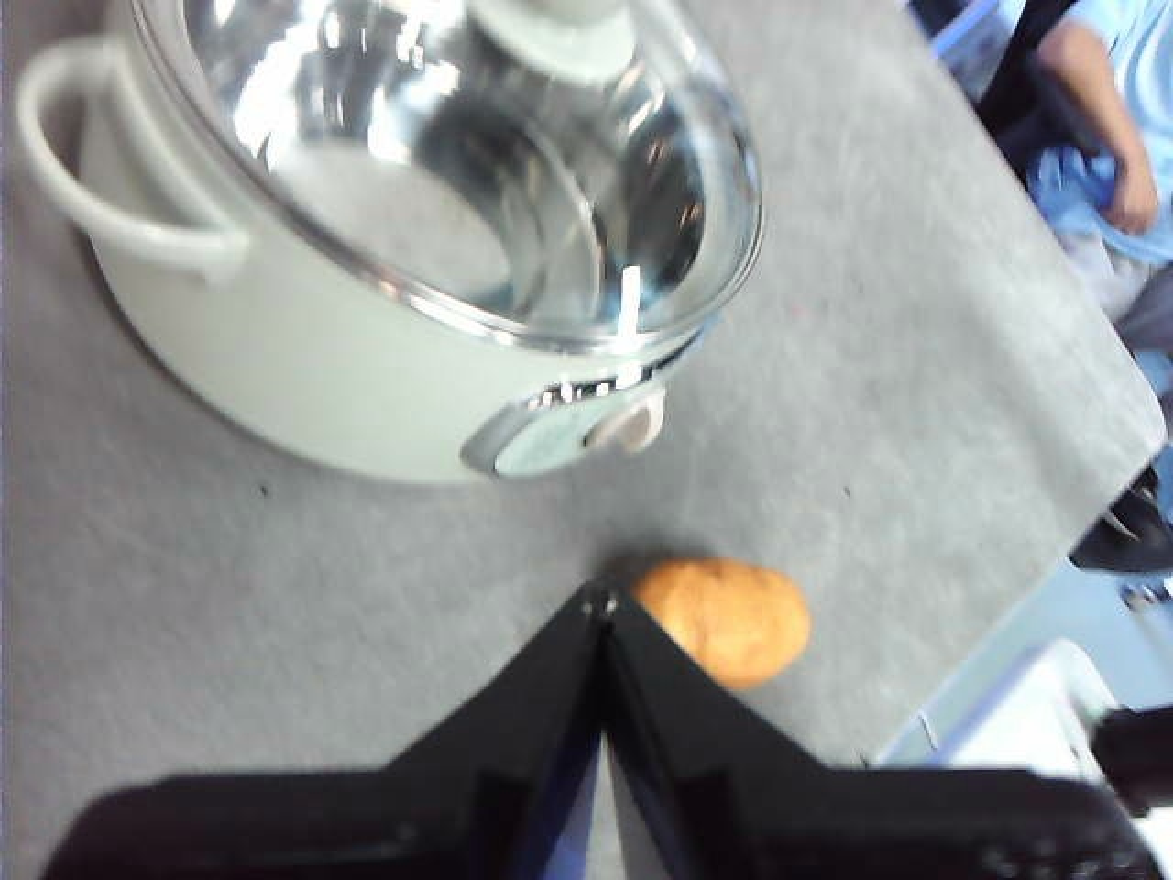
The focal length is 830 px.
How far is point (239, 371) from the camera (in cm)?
28.6
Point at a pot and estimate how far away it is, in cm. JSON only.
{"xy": [429, 237], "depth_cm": 41.6}
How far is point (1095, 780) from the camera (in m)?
0.549
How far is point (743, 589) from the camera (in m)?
0.391
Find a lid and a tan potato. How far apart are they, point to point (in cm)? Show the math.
Lid: at (532, 165), depth ≈ 43.0 cm
Tan potato: at (739, 615), depth ≈ 38.3 cm
Gap across the image ≈ 24.3 cm
Depth gap = 43.0 - 38.3 = 4.7 cm
Straight-line distance = √(gap across the image² + depth gap²) = √(24.3² + 4.7²) = 24.8 cm
